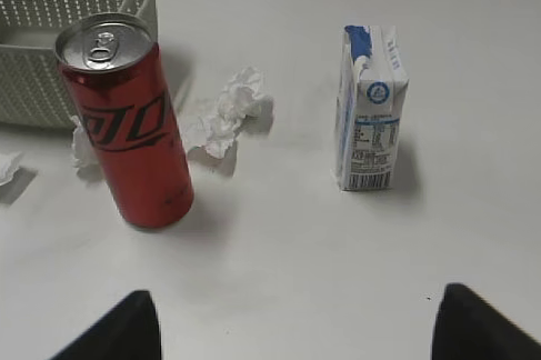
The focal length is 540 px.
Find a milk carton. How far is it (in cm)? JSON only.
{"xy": [373, 77], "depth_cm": 34.2}
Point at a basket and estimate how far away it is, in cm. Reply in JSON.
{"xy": [8, 17], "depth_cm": 54.3}
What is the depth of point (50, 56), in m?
0.381
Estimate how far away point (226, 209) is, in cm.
40.7
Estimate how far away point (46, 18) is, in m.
0.543
